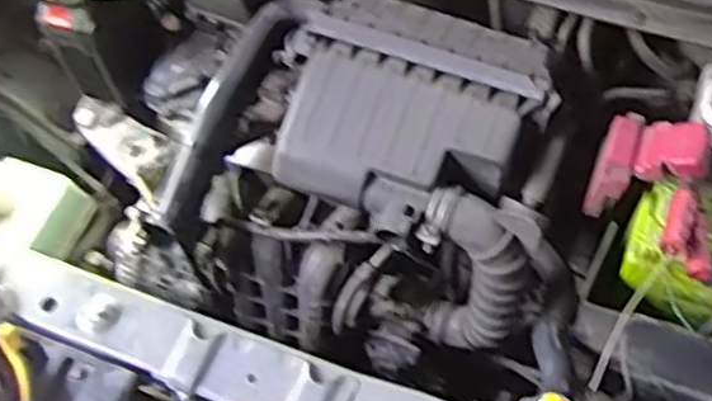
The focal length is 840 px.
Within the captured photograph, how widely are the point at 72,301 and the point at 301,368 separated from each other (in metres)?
0.256

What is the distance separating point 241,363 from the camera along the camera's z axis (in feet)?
2.780

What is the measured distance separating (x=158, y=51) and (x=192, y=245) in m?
0.268

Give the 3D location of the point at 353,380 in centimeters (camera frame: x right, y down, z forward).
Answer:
(-0.1, 17.5, 82.5)

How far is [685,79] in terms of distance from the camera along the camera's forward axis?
100.5 centimetres

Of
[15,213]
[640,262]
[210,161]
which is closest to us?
[640,262]

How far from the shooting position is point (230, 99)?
0.927m

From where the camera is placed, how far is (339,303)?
93.5 centimetres

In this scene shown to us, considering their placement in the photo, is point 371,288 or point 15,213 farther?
point 15,213

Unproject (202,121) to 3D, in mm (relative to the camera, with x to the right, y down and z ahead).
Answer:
(-162, -85, 921)

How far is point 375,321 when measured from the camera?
3.252 ft

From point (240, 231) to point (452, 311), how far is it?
0.865ft

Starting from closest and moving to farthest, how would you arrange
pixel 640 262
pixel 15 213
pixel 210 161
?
pixel 640 262 → pixel 210 161 → pixel 15 213

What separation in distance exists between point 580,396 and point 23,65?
0.880 metres

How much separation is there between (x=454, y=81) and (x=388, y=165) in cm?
10.8

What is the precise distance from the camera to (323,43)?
88.0 cm

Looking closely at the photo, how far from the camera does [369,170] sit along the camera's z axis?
2.773 feet

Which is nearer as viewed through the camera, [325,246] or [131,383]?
[131,383]

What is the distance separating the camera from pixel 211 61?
3.378 ft

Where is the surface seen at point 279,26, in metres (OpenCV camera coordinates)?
(-0.083, -0.193, 0.938)

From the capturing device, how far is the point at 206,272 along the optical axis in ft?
3.266

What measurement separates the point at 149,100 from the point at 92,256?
0.753 ft

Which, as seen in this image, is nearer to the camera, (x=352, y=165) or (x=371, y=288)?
(x=352, y=165)
